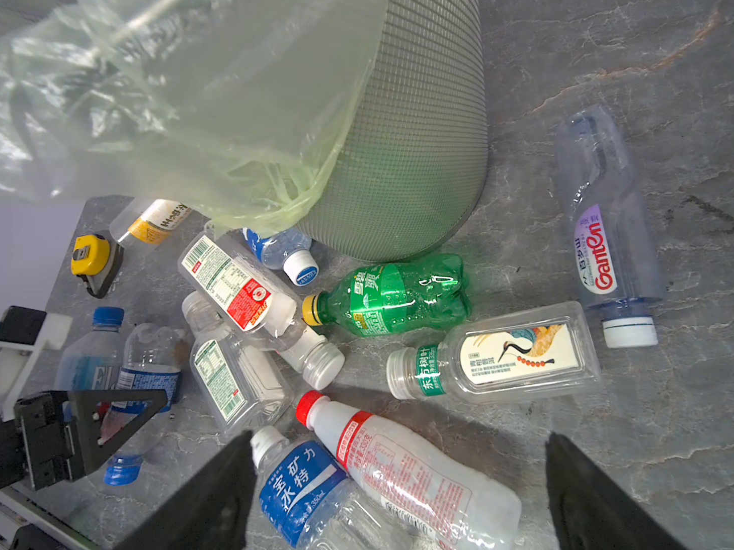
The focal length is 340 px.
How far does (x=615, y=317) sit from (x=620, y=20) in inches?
11.57

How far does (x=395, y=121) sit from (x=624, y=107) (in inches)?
10.43

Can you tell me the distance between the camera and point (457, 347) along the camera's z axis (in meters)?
0.26

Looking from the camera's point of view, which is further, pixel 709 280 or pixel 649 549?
pixel 709 280

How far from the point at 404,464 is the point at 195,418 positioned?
0.931 ft

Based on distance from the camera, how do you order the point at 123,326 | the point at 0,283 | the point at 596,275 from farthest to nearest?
1. the point at 0,283
2. the point at 123,326
3. the point at 596,275

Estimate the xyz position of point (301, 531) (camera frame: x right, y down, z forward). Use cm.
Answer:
(-4.8, 18.3, 27.1)

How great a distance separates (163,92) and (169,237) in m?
0.48

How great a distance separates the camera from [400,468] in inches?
10.13

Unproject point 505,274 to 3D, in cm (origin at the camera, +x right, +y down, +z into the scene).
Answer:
(13.2, -0.1, 30.9)

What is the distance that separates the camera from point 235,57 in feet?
0.33

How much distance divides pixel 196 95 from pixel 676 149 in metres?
0.37

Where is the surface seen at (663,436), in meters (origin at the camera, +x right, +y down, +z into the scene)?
(0.221, 0.112, 0.235)

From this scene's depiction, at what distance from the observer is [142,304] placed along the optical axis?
512mm

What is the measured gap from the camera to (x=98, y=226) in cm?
60.6

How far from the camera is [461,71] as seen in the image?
202 millimetres

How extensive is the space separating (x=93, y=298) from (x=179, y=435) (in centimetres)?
28.0

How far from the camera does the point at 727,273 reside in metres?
0.24

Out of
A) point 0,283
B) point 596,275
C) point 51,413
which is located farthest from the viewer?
point 0,283

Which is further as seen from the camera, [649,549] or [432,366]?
[432,366]

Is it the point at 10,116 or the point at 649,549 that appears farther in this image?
the point at 10,116

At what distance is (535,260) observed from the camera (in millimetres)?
301

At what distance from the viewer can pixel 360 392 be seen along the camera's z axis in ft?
1.12
